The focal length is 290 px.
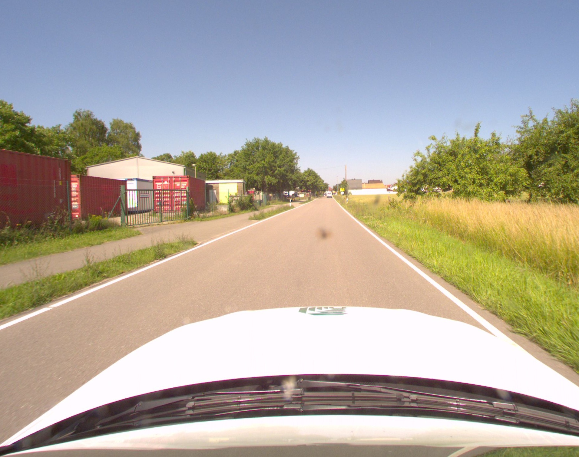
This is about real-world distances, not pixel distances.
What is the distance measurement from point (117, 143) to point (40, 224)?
62.6m

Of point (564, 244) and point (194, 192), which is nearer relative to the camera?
point (564, 244)

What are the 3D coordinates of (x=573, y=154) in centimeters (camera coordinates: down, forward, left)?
(-396, 1432, -1560)

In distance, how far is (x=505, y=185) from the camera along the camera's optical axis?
14.9m

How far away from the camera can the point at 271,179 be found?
5675 cm

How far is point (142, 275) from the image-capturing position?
6.30 metres

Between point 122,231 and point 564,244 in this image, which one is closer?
point 564,244

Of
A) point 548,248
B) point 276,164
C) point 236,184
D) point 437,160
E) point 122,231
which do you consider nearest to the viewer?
point 548,248

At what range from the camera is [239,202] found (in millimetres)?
27636

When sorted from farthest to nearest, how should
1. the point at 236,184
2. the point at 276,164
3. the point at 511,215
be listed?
the point at 276,164, the point at 236,184, the point at 511,215

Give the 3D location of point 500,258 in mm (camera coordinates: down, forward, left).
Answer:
(637, 5995, -4540)

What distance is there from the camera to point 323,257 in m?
7.27

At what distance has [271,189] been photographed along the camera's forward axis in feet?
207

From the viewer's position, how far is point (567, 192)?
13491mm

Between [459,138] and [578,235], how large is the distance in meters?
13.9

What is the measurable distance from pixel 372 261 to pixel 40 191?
1188 cm

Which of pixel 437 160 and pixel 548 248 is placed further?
pixel 437 160

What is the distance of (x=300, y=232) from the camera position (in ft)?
39.9

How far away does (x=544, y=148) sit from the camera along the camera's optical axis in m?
15.8

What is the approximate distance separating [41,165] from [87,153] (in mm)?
50249

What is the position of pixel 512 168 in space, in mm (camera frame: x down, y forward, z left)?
(-3298, 15230, -12689)

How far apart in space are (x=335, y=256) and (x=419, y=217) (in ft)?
26.7

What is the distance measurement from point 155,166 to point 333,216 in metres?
20.7
